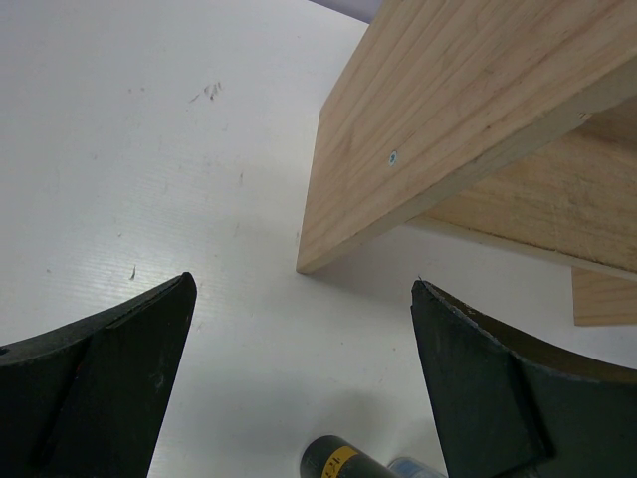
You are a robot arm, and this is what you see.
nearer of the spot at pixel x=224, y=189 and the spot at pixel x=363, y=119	spot at pixel x=363, y=119
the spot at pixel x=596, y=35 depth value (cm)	11
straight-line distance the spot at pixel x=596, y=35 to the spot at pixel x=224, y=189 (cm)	35
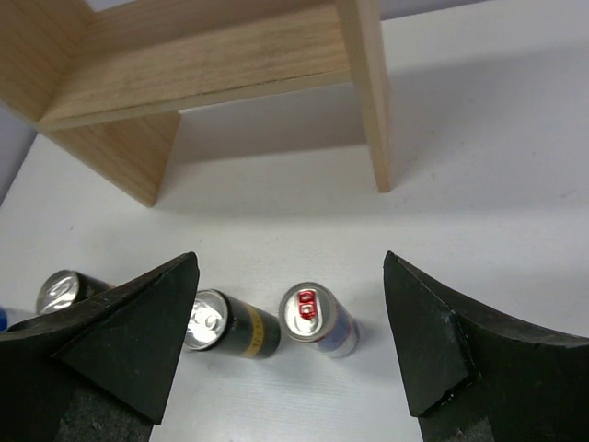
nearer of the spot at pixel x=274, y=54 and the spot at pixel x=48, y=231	spot at pixel x=274, y=54
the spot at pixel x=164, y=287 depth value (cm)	12
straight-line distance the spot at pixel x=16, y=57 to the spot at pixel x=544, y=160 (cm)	63
